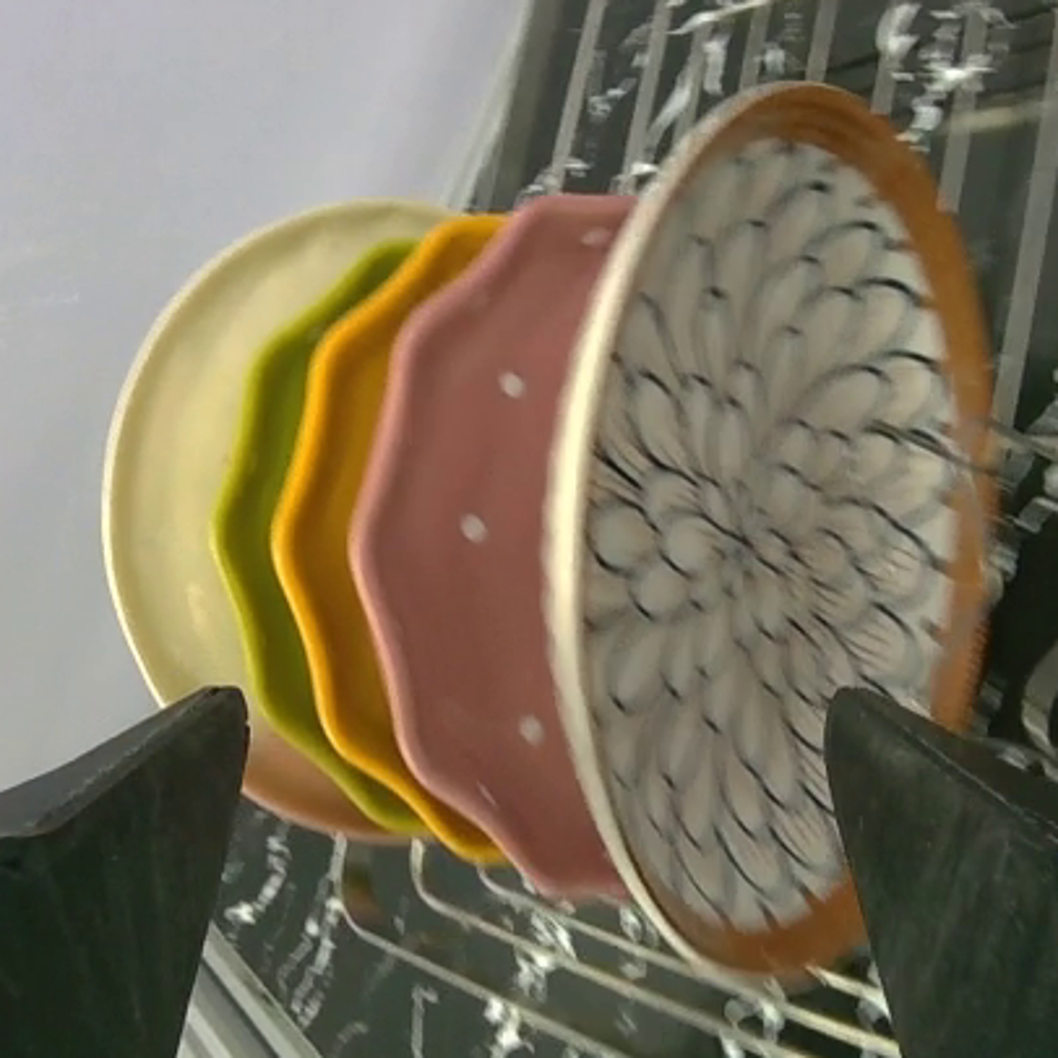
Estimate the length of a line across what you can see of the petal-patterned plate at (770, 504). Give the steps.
True span ≈ 18.8 cm
Edge pixels: (741, 970), (792, 88)
Span in pixels = √((792 − 741)² + (970 − 88)²) = 883 px
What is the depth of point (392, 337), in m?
0.261
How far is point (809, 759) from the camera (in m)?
0.285
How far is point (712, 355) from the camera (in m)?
0.246
